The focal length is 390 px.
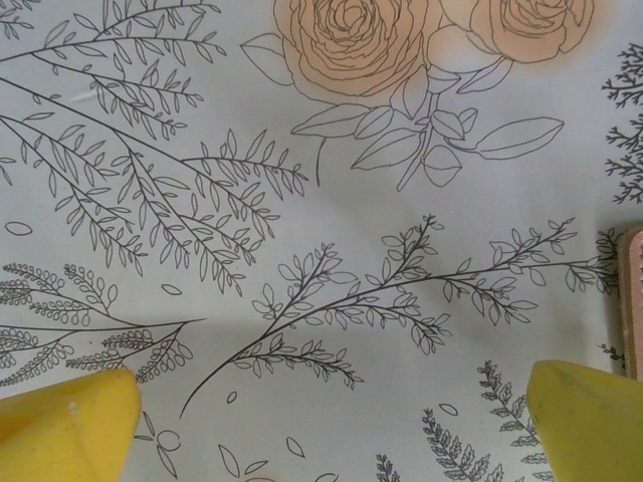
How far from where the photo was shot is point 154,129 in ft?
0.334

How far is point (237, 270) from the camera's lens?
10.3 cm

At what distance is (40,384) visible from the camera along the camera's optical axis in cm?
11.3

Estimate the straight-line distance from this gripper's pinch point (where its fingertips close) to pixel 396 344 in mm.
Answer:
20

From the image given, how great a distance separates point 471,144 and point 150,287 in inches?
3.60

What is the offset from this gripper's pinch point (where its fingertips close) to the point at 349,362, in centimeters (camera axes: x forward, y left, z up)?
(0.9, -0.5, 0.3)

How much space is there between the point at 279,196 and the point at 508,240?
58 mm

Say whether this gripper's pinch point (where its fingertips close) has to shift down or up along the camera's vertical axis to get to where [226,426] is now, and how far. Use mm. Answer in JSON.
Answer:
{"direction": "down", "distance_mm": 17}

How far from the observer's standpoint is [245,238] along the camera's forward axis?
0.102 m

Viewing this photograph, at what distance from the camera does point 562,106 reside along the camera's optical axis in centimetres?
9.1

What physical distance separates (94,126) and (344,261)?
0.075 metres

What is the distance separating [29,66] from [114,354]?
0.267 ft

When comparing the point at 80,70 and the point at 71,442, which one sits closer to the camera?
the point at 71,442

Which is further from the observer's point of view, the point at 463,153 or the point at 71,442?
the point at 463,153

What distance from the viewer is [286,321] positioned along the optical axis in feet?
0.340

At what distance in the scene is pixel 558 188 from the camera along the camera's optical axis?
93 millimetres

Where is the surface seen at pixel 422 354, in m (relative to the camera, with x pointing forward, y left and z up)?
(0.101, -0.025, -0.029)

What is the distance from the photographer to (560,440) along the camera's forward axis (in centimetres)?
8.2

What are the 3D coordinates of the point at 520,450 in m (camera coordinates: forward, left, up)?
(0.101, -0.051, -0.054)

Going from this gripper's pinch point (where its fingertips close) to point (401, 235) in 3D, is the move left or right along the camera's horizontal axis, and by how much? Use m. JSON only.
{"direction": "right", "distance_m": 0.017}

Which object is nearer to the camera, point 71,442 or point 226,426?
point 71,442

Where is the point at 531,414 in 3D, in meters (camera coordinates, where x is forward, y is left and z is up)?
(0.093, -0.049, -0.041)

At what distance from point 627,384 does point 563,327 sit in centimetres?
2.1

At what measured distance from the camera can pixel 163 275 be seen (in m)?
0.106
